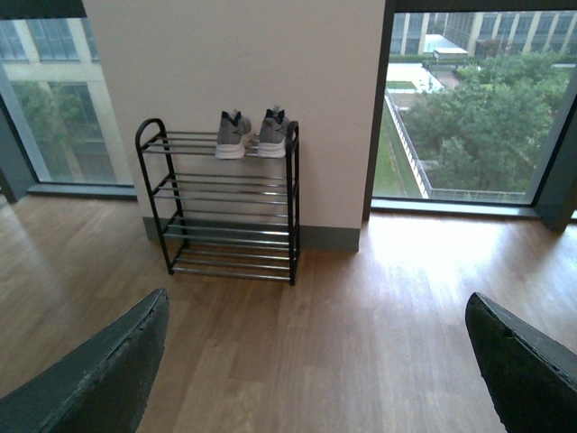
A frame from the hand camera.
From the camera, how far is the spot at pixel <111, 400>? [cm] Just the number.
7

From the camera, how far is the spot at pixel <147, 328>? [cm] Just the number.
8

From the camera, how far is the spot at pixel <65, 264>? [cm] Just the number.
145

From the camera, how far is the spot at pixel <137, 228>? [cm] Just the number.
164

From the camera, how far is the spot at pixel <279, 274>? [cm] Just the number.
130

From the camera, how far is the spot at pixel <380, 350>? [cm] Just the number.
103

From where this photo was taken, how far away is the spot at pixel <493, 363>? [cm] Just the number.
9

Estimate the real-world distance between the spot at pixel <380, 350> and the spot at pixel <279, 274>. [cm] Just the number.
44

